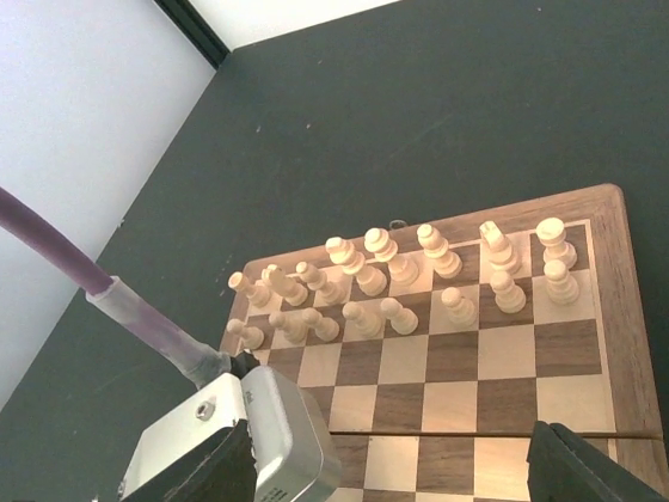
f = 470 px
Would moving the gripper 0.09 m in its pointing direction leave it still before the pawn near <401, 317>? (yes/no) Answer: yes
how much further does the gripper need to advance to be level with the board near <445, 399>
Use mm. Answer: Around 131 mm forward.
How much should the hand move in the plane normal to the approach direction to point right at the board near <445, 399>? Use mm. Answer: It's 31 mm right and 93 mm down in the gripper's frame.
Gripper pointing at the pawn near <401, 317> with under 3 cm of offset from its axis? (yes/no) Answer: no
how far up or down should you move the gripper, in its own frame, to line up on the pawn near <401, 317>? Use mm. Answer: The gripper's vertical error to the pawn near <401, 317>, expressed in its own frame, is 65 mm down.
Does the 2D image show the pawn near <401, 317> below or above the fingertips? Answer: In the 2D image, the pawn near <401, 317> is above the fingertips.
